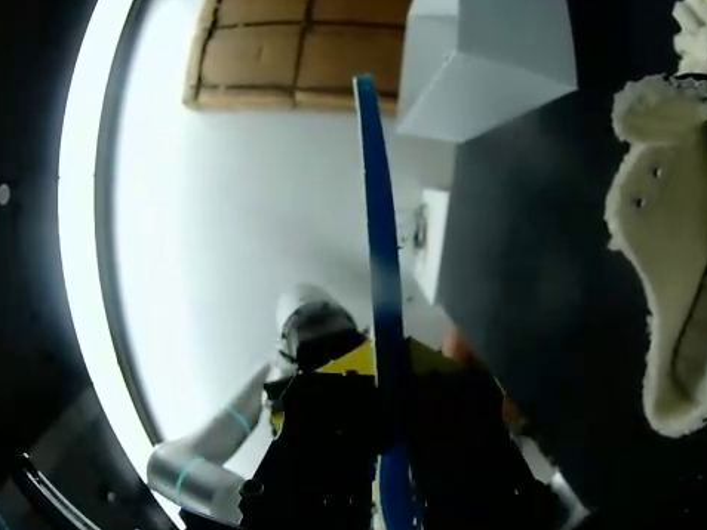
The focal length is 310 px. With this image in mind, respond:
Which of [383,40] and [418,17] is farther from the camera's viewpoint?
[383,40]

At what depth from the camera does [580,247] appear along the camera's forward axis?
24.0 centimetres

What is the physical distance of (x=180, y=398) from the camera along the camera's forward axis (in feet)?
6.329

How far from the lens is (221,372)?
5.939ft

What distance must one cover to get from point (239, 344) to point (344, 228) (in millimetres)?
936

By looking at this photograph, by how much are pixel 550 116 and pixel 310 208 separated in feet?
4.255

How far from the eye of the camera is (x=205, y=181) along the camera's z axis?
1478mm

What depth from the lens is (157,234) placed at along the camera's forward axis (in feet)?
5.160

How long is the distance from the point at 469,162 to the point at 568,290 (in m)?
0.366

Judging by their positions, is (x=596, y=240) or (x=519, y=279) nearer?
(x=596, y=240)

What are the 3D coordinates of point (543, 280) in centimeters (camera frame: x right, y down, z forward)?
(20.8, 2.2, 30.3)

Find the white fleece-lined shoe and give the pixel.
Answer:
(706,264)

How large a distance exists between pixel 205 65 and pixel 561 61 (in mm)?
1571

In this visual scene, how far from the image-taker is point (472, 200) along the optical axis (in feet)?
1.727

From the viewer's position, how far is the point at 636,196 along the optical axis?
3.84 inches

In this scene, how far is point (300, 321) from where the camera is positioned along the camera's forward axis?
33.7 centimetres

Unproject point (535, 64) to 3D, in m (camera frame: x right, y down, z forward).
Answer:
(0.172, -0.191, 0.218)
